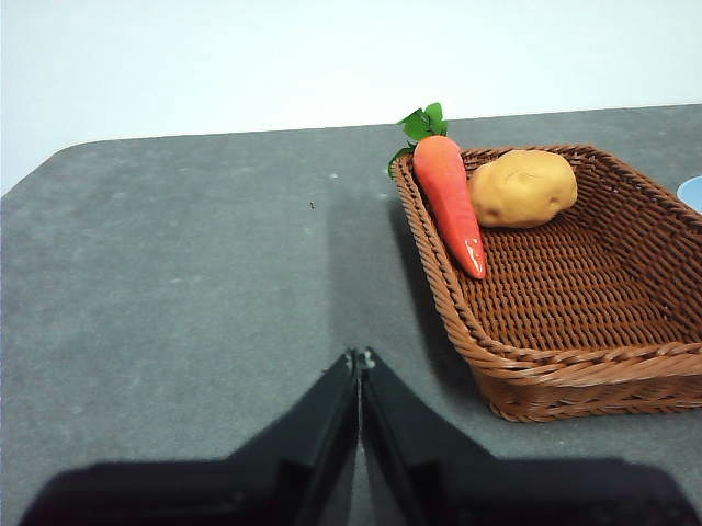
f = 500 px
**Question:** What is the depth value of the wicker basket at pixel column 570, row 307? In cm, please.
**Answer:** 33.6 cm

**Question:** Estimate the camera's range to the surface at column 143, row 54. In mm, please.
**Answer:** 656 mm

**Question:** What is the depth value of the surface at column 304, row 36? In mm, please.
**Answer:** 669 mm

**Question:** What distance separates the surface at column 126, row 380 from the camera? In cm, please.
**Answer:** 30.0 cm

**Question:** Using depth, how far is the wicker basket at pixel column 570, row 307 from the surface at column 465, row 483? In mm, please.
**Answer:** 311 mm

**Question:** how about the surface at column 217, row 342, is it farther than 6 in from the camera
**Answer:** yes

